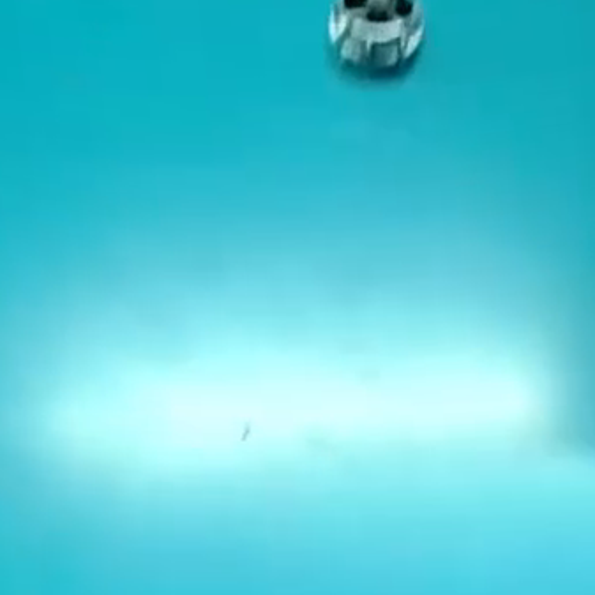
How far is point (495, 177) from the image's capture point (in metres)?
0.482

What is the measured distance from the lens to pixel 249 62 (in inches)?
18.25

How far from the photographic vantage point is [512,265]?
1.644 ft

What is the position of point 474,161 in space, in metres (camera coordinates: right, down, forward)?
(0.069, -0.053, 0.479)

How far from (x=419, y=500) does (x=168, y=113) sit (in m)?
0.225

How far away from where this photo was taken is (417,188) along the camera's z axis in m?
0.489

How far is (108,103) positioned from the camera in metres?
0.464

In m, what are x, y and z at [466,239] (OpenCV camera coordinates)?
(0.070, -0.024, 0.499)

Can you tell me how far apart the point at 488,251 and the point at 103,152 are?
160mm

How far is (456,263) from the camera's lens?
1.661ft

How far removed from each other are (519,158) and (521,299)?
0.068 meters

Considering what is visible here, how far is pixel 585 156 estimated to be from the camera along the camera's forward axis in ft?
1.516

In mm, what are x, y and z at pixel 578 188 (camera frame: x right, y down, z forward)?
(110, -42, 475)

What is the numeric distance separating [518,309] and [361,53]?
0.672 ft

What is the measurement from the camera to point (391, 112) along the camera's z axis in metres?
0.468

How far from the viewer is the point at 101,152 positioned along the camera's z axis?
473 millimetres

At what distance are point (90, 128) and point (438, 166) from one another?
5.36 inches

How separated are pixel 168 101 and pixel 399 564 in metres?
0.262
